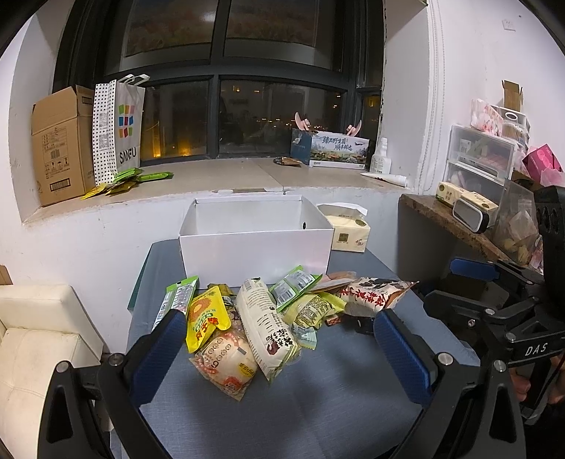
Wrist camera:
What depth does the camera see pixel <326, 188> at?
Answer:
Approximately 66.5 centimeters.
What depth does the camera see pixel <143, 290> at?
Answer:
Approximately 39.1 centimeters.
What depth does the camera see pixel <362, 281> at?
Answer:
Approximately 32.3 centimeters.
What depth does the camera see pixel <428, 77> at?
Answer:
Approximately 58.6 centimeters.
What depth does the camera see pixel <259, 179> at?
Answer:
Approximately 68.2 centimeters.
What depth does the camera see pixel <251, 138> at?
Answer:
Approximately 106.6 centimeters.
